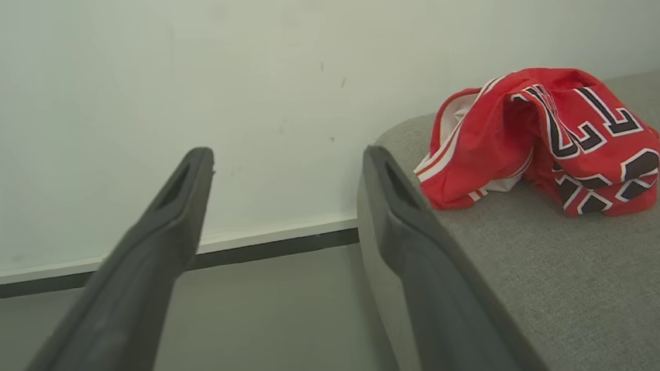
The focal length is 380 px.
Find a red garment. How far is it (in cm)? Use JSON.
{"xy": [543, 127], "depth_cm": 26.4}
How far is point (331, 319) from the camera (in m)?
0.653
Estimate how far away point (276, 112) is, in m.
0.663
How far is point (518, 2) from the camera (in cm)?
60.5
